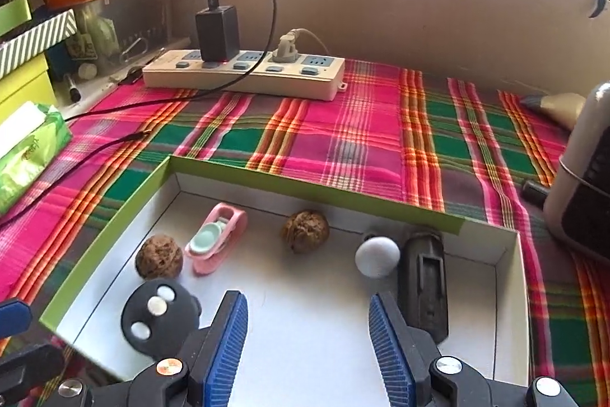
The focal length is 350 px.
<question>Tell me if the white ball @ (x=377, y=256) is wider than 6 centimetres. True or false?</question>
<answer>false</answer>
<question>Could you figure out which of the power strip @ (x=315, y=76) and the white ball @ (x=377, y=256) is farther away?</question>
<answer>power strip</answer>
